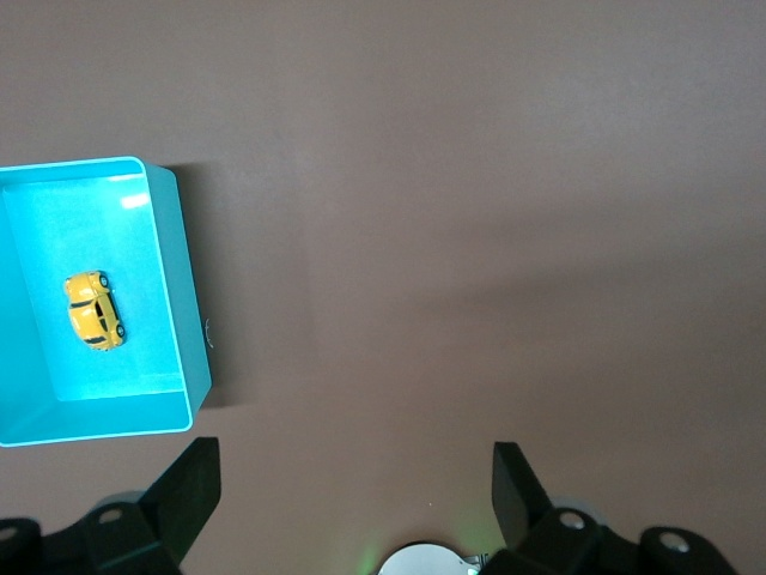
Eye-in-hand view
- Need depth of the yellow car from the camera. Measure in millimetres.
- 590 mm
- How far is the teal bin at (104, 215) located from the yellow car at (93, 318)? Measure in millimetres.
- 134 mm
- What depth would a depth sensor at the camera report for the teal bin? Measure in millimetres.
- 599 mm
- The yellow car: how long? Measure in millimetres.
- 106 mm
